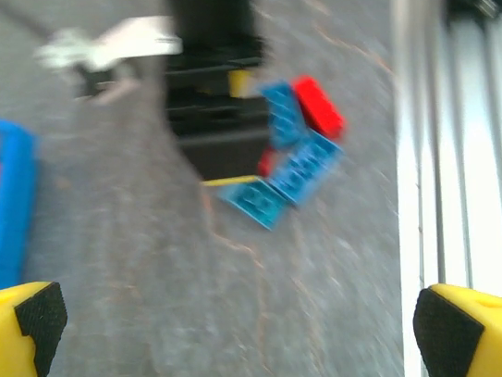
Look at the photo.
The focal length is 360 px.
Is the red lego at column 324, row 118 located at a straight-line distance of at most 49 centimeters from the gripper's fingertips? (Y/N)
Y
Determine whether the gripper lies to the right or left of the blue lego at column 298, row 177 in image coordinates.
Left
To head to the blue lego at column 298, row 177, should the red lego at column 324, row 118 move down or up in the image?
Down
